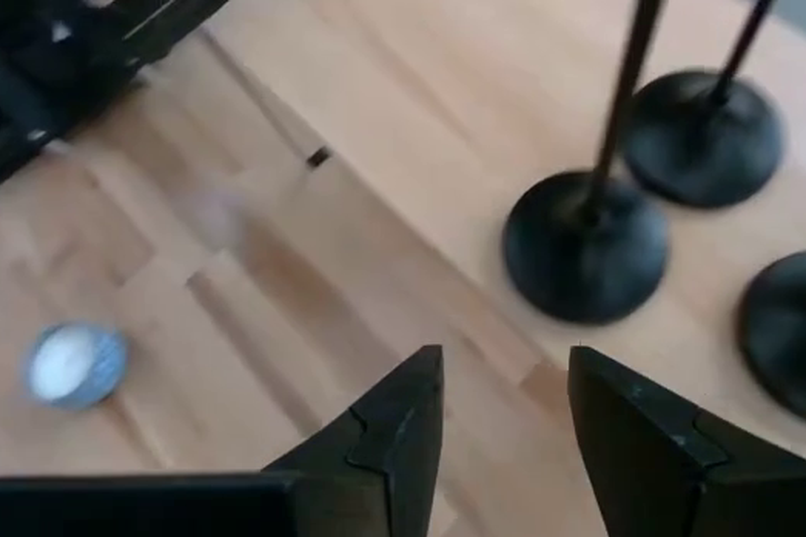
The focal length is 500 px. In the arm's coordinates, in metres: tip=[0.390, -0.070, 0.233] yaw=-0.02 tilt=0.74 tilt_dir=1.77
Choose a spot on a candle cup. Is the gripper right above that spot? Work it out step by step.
Candle cup: at (71, 363)
Where the gripper would land: (552, 431)
Offset right in the image: about -0.339 m
Offset up in the image: about 0.043 m
Image right, in the arm's axes = (cos(yaw), sin(yaw)) = (cos(-0.02), sin(-0.02)) = (1.000, -0.020)
Image up, in the arm's axes = (-sin(yaw), cos(yaw)) = (0.020, 1.000)
Move = offset right * image right + offset up * image up = -0.339 * (1.000, -0.020) + 0.043 * (0.020, 1.000) = (-0.338, 0.050) m
Goal = tip + move = (0.390, -0.070) + (-0.338, 0.050) = (0.052, -0.020) m
Length of the move = sqrt((-0.338)^2 + 0.050^2) = 0.342 m
Lined up (within 0.02 m)? 0.342 >= 0.02, so no
